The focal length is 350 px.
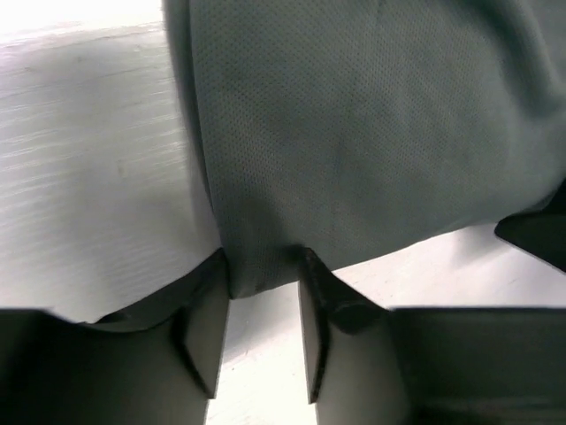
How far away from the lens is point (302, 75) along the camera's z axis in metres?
0.13

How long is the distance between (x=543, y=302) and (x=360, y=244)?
306 mm

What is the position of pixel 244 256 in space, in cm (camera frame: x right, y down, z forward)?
(-1.3, 1.7, 14.6)

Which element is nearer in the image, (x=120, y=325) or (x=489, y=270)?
(x=120, y=325)

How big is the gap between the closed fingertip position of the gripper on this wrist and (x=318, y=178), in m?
0.04

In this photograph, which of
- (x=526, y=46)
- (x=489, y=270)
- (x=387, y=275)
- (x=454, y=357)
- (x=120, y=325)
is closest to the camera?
(x=454, y=357)

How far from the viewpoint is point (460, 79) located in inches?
6.36

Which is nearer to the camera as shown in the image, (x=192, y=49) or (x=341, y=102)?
(x=192, y=49)

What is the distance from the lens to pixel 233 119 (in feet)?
0.41

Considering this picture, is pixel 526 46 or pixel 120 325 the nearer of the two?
pixel 120 325

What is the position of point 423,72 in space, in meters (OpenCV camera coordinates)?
(0.065, -0.063, 0.152)

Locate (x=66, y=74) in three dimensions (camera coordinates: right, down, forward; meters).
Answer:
(-0.062, -0.041, 0.101)

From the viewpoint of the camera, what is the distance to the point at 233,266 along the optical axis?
14.6cm

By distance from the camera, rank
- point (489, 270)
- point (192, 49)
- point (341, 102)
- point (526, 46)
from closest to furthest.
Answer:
point (192, 49), point (341, 102), point (526, 46), point (489, 270)

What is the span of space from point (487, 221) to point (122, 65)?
219 millimetres

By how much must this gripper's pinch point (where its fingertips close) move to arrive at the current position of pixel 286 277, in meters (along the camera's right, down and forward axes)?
(0.010, 0.012, 0.012)

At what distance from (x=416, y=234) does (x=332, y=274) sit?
0.10 metres

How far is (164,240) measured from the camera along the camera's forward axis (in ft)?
0.45

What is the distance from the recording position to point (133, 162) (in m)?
0.12

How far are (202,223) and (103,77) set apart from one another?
6.2cm

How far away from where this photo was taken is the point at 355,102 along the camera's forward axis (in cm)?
14.3

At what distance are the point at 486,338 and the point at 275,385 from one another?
196 mm

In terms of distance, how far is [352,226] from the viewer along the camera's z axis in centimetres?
16.9

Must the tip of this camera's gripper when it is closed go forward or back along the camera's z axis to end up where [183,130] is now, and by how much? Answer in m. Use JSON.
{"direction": "back", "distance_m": 0.027}

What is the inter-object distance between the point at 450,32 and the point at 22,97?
16.4cm

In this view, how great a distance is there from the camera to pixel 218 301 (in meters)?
0.12

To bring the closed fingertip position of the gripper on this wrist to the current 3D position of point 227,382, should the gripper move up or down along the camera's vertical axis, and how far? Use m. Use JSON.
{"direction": "down", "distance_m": 0.072}
